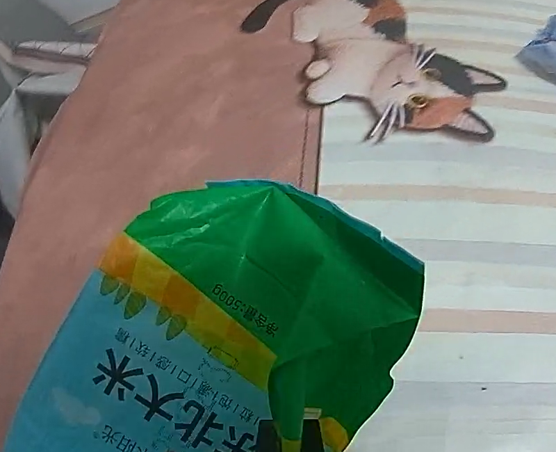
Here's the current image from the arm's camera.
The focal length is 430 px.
- green-and-blue plastic rice bag position in the image: x=206, y=363
- pixel x=198, y=131 depth from viewpoint: 32 centimetres
- pixel x=208, y=228 depth value: 12 centimetres
